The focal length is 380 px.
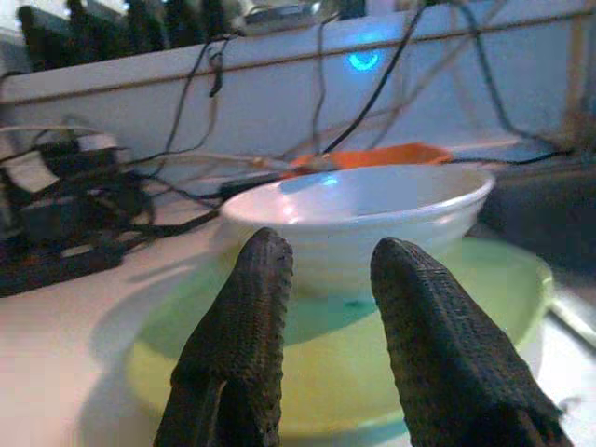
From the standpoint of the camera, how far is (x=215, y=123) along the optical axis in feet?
1.915

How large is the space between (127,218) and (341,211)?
0.966 feet

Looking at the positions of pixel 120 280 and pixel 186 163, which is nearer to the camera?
pixel 120 280

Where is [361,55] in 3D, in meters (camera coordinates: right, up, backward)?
(0.089, 0.249, -0.539)

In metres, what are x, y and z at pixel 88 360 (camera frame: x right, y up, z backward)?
(-0.125, -0.079, -0.219)

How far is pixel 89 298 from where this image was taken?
0.305 m

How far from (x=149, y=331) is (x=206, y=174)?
42.2cm

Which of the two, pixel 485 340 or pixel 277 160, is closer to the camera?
pixel 485 340

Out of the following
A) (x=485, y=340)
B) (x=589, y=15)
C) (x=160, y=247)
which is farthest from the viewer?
(x=589, y=15)

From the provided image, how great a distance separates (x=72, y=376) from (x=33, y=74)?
1.829 ft

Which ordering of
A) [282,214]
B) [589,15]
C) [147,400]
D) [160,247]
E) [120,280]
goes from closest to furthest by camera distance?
[147,400], [282,214], [120,280], [160,247], [589,15]

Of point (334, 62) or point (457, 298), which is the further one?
point (334, 62)

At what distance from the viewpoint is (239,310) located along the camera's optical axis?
0.225ft

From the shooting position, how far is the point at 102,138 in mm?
550

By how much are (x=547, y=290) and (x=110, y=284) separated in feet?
1.062

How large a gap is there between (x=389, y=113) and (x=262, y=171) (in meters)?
0.215

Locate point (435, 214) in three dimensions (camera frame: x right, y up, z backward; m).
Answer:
(0.063, 0.006, -0.175)

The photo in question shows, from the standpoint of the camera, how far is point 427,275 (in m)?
0.076

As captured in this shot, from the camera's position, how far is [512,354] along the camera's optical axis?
60 millimetres

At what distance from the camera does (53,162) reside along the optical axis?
502 mm

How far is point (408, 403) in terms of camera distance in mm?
71

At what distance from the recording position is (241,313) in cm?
6.8

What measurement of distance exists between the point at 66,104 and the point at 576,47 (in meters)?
0.765
